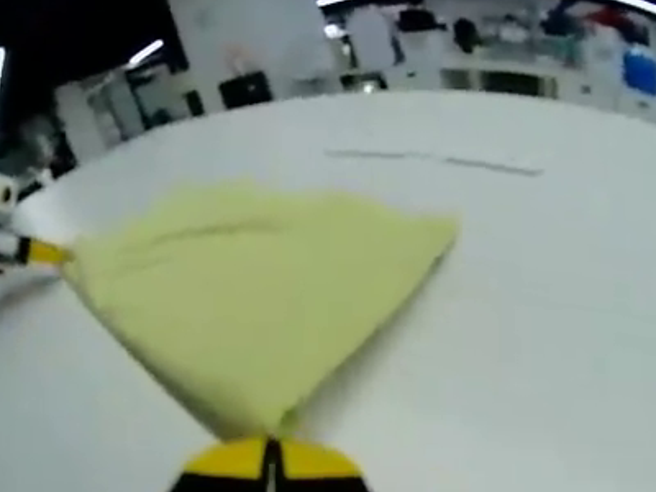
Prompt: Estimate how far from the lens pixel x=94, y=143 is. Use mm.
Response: 4580 millimeters

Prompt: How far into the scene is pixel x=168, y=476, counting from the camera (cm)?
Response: 12.0 centimeters

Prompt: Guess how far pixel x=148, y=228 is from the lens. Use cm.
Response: 35.5 centimeters

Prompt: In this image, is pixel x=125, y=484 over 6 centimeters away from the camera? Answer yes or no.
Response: yes

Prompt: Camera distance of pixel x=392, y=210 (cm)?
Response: 29.7 centimeters

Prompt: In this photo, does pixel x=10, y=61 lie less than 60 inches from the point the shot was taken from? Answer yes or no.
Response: no

